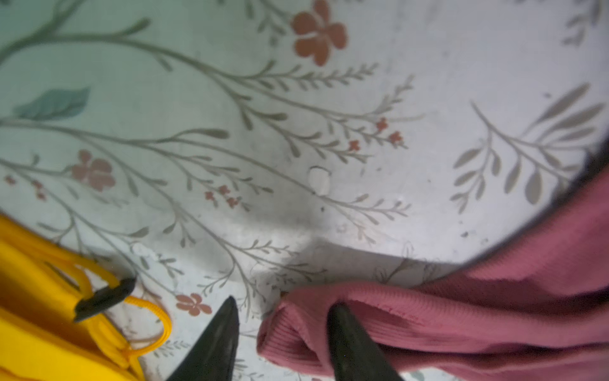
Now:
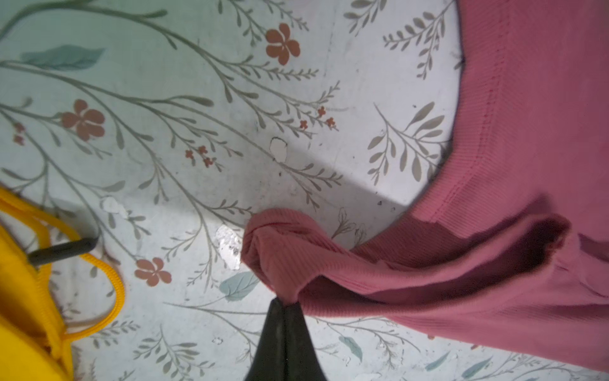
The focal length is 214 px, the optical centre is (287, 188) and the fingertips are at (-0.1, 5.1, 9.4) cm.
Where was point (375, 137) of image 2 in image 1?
[468, 151]
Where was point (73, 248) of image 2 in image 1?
[113, 297]
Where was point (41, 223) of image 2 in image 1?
[82, 272]
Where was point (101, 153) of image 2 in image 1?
[118, 202]
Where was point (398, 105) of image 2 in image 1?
[516, 98]
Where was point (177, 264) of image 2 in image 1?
[215, 299]
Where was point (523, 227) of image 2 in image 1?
out of view
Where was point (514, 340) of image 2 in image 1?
out of view
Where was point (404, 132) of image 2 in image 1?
[520, 138]
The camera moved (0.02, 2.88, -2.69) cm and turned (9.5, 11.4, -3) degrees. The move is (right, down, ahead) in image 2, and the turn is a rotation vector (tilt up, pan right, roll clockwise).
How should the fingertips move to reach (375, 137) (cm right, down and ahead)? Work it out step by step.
Same point in image 1: (468, 151)
Lens distortion: small
With the camera's turn undone = (468, 151) rotated by (-9.5, -11.4, 3) degrees = (404, 197)
Shift in y = 197 - 137 = 60 px
Pixels from centre = 197 - 188 = 9 px
Depth = (focal length * move down - pixels from centre * move ahead) / shift = (214 * 2.88 - 9 * (-2.69)) / 60 = (616.32 - (-24.21)) / 60 = 640.53 / 60 = 10.7 cm
Right of the camera: about 4.5 cm
Down from the camera: about -2.4 cm
From the fingertips = (right, down, depth) - fingertips = (4.5, -2.4, 10.7) - (-0.1, 5.1, 9.4) = (4.6, -7.5, 1.3) cm
Between the fingers? no
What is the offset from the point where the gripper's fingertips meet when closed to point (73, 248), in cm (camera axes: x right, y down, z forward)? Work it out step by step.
Same point in image 1: (113, 297)
Lens distortion: small
With the camera's turn undone = (113, 297) rotated by (-9.5, -11.4, 3) degrees = (-13, 367)
Shift in y = 367 - 248 = 119 px
Pixels from centre = 367 - 188 = 179 px
Depth = (focal length * move down - pixels from centre * move ahead) / shift = (214 * 2.88 - 179 * (-2.69)) / 119 = (616.32 - (-481.51)) / 119 = 1097.83 / 119 = 9.2 cm
Right of the camera: about -9.3 cm
Down from the camera: about 2.4 cm
From the fingertips = (right, down, depth) - fingertips = (-9.3, 2.4, 9.2) - (-0.1, 5.1, 9.4) = (-9.2, -2.7, -0.2) cm
Between the fingers? no
